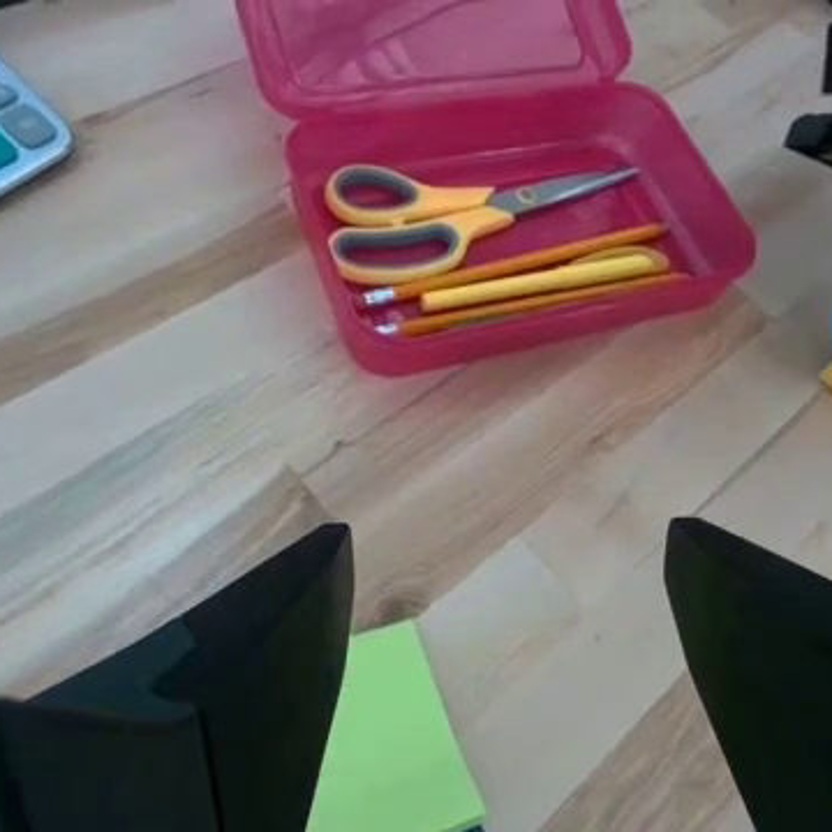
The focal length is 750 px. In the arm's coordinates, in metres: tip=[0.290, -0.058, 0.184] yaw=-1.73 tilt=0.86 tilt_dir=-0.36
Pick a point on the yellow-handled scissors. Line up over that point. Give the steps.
Yellow-handled scissors: at (437, 216)
Going straight down, the gripper lands at: (349, 719)
Offset right in the picture ≈ 0.032 m
Offset up in the picture ≈ 0.245 m
Picture right, in the arm's axes = (cos(yaw), sin(yaw)) = (cos(-1.73), sin(-1.73)) = (-0.159, -0.987)
Picture up, in the arm's axes = (-sin(yaw), cos(yaw)) = (0.987, -0.159)
Move = offset right * picture right + offset up * picture up = 0.032 * (-0.159, -0.987) + 0.245 * (0.987, -0.159) = (0.237, -0.071) m
Target = tip + move = (0.290, -0.058) + (0.237, -0.071) = (0.527, -0.129) m
Length of the move = sqrt(0.237^2 + (-0.071)^2) = 0.247 m
Lined up already (within 0.02 m)? 0.247 >= 0.02, so no
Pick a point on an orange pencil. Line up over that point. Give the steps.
Orange pencil: at (539, 257)
Going straight down, the gripper lands at: (349, 719)
Offset right in the picture ≈ 0.085 m
Offset up in the picture ≈ 0.225 m
Picture right, in the arm's axes = (cos(yaw), sin(yaw)) = (cos(-1.73), sin(-1.73)) = (-0.159, -0.987)
Picture up, in the arm's axes = (-sin(yaw), cos(yaw)) = (0.987, -0.159)
Move = offset right * picture right + offset up * picture up = 0.085 * (-0.159, -0.987) + 0.225 * (0.987, -0.159) = (0.209, -0.120) m
Target = tip + move = (0.290, -0.058) + (0.209, -0.120) = (0.499, -0.178) m
Length of the move = sqrt(0.209^2 + (-0.120)^2) = 0.241 m
Lined up already (within 0.02 m)? 0.241 >= 0.02, so no
